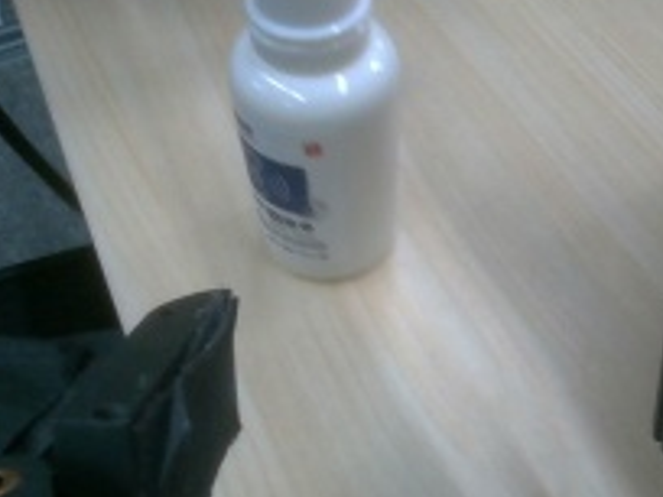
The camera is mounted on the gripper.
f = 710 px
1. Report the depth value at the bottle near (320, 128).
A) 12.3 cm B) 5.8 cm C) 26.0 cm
A)
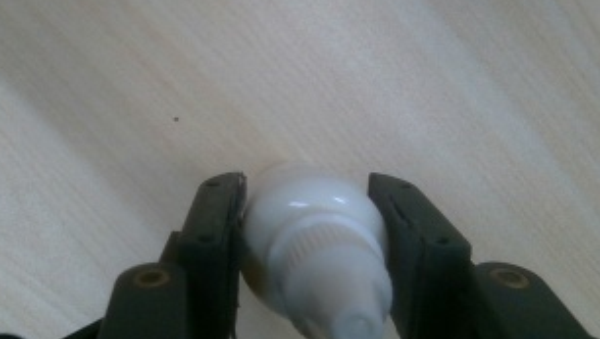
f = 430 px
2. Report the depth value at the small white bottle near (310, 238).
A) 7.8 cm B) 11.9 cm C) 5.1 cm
A)
